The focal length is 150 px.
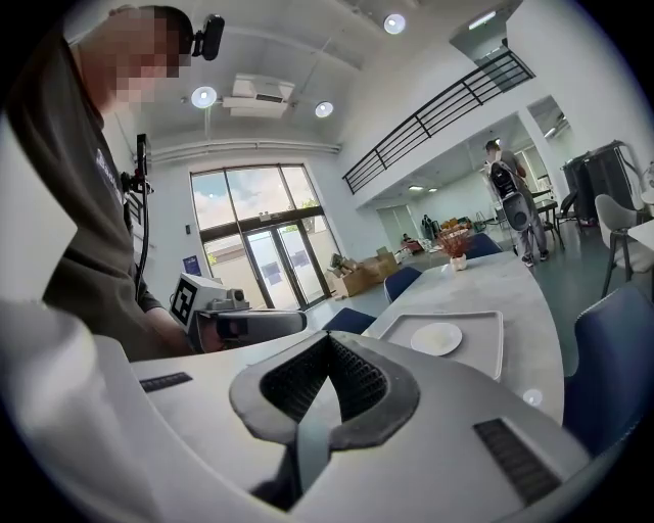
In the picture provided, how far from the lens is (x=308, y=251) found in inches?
168.54

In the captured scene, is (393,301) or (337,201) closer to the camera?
(393,301)

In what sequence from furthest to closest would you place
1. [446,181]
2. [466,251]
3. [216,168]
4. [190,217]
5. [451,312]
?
1. [446,181]
2. [216,168]
3. [190,217]
4. [466,251]
5. [451,312]

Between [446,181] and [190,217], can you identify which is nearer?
[190,217]

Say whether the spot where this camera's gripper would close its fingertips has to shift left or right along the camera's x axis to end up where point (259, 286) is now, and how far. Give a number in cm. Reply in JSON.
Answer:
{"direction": "left", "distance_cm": 163.3}

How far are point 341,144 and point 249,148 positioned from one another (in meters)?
3.142

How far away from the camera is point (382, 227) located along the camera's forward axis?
19.314 feet

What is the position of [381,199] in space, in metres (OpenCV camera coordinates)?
(1.955, -2.145, 5.470)

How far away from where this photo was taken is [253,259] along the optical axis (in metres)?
3.452

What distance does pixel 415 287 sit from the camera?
2.862 ft

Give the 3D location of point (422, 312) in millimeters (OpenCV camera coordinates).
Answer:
(401, 239, 591)

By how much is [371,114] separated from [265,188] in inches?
151.73

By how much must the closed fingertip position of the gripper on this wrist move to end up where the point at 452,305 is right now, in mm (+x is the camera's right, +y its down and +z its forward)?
(502, 146, 410)

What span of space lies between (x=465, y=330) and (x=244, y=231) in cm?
400.0

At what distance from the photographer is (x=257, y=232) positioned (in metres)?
3.624

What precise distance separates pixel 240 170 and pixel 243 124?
4.961 ft

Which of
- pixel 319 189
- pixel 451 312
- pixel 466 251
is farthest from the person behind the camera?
pixel 319 189

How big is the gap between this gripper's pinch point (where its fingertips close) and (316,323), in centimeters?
306.4

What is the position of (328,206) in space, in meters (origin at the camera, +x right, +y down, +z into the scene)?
(-0.030, -1.554, 4.685)

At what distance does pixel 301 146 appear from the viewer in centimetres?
426.0

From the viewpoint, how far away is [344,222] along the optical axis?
491.3 cm

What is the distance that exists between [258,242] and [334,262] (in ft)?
6.499

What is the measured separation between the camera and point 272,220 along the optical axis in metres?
3.840

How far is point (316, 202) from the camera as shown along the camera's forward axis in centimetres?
479.2

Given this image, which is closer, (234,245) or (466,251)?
(466,251)

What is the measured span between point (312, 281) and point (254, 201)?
263.1cm

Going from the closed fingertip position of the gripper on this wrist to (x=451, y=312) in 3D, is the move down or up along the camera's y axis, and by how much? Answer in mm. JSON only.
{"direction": "down", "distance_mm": 158}
